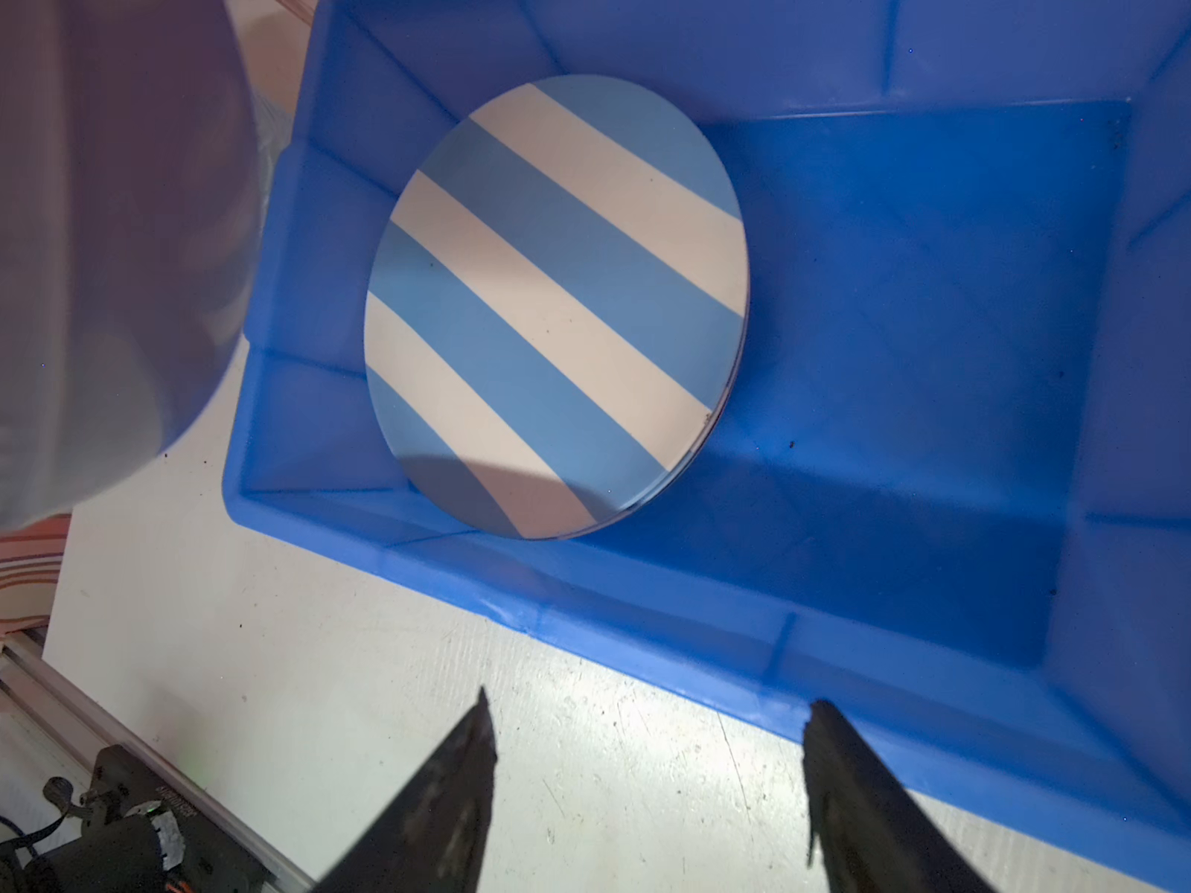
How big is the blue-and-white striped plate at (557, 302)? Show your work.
Physical size ≈ 20.0 cm
Opposite edges: (511, 535), (602, 77)
Apparent size = sqrt((602 - 511)^2 + (535 - 77)^2) = 467 px
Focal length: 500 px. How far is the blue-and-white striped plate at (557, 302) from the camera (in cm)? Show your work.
Distance = focal length * physical size / apparent size = 500 * 20.0 / 467 = 21.4 cm
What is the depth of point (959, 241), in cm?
21.4
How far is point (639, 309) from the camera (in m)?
0.22
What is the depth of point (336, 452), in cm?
26.8
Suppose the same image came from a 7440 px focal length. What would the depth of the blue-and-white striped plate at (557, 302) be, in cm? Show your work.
Distance = focal length * physical size / apparent size = 7440 * 20.0 / 467 = 318.6 cm
